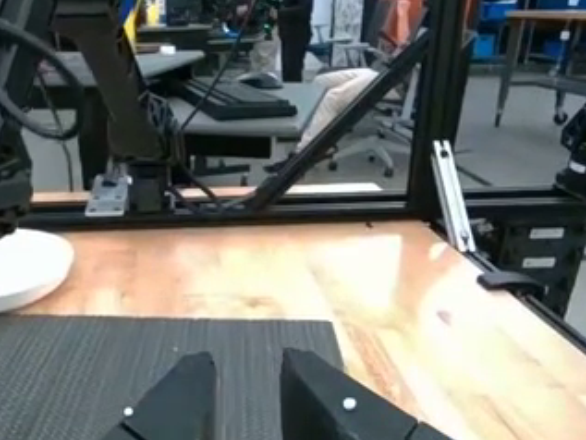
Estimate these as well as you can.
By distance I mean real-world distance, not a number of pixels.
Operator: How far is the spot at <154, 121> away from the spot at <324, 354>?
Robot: 14.6 inches
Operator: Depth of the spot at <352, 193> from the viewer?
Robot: 34.9 inches
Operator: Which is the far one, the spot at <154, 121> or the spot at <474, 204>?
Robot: the spot at <474, 204>
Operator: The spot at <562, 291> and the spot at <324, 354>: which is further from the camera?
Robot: the spot at <562, 291>
